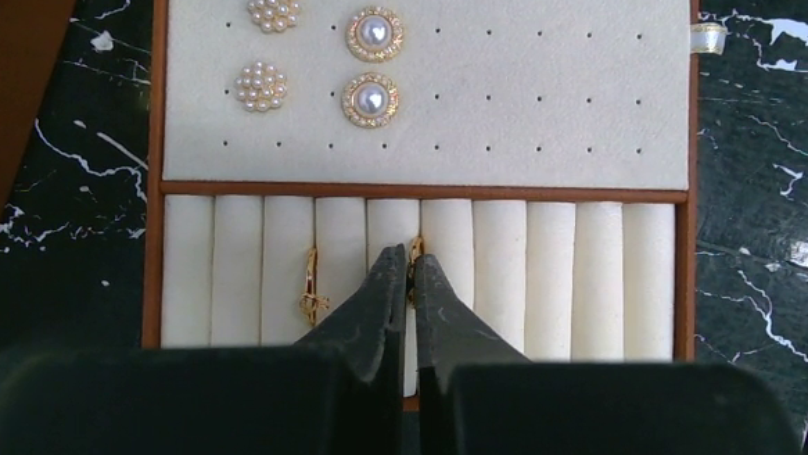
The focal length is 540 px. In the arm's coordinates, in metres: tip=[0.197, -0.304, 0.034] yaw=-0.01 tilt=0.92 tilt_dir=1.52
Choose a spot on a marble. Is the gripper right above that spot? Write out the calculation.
Marble: pixel (782, 99)
Going straight down, the gripper lands at: (414, 267)
Error right in the picture ≈ 0.125 m
Error up in the picture ≈ 0.056 m
Picture right, in the arm's axes = (cos(yaw), sin(yaw)) = (cos(-0.01), sin(-0.01)) = (1.000, -0.010)
Picture up, in the arm's axes = (-sin(yaw), cos(yaw)) = (0.010, 1.000)
Move = error right × picture right + error up × picture up = 0.125 × (1.000, -0.010) + 0.056 × (0.010, 1.000) = (0.126, 0.055) m
Target = tip + move = (0.197, -0.304) + (0.126, 0.055) = (0.323, -0.249) m
Distance to move = √(0.126² + 0.055²) = 0.137 m
Lined up (within 0.02 m)? 0.137 ≥ 0.02, so no
